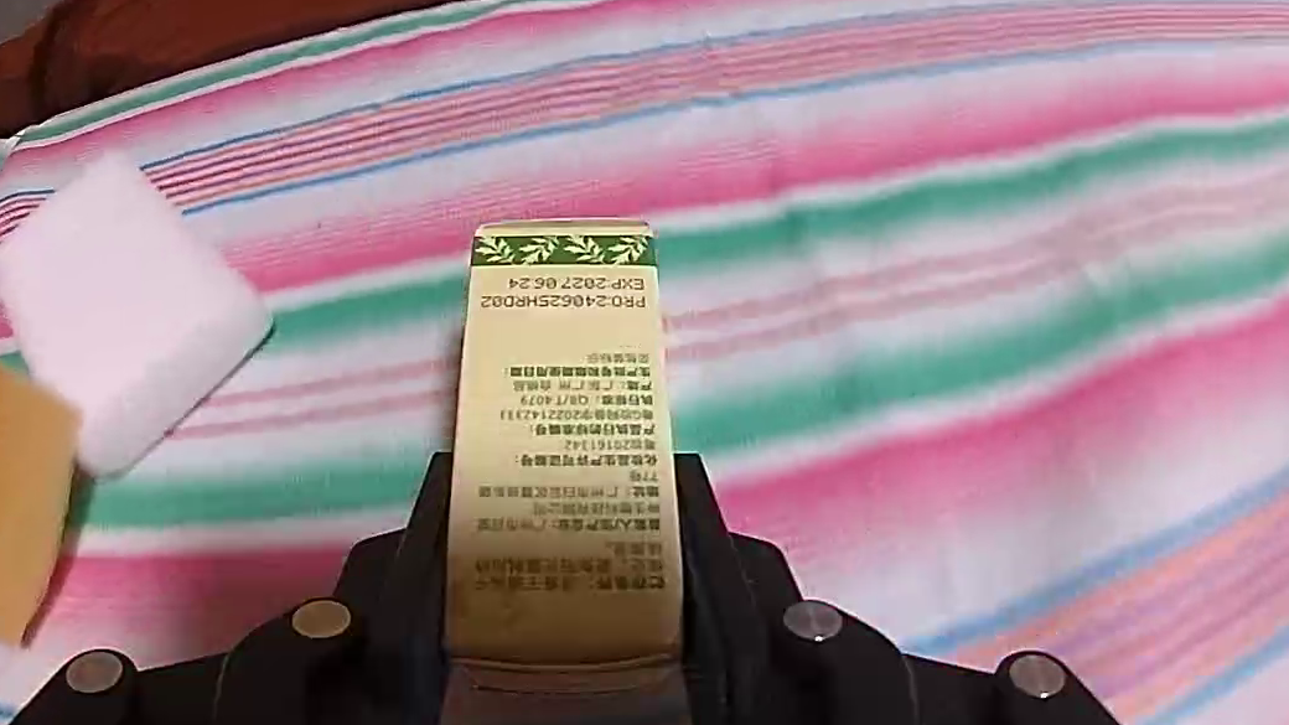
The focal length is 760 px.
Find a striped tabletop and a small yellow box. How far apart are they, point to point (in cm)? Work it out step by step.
Striped tabletop: at (1013, 274), depth ≈ 14.9 cm
Small yellow box: at (567, 461), depth ≈ 10.1 cm
Difference across the image ≈ 10.3 cm
Depth difference = 14.9 - 10.1 = 4.8 cm
Distance = √(difference across the image² + depth difference²) = √(10.3² + 4.8²) = 11.4 cm
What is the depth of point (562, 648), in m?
0.09
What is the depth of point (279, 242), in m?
0.19
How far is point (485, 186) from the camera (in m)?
0.19
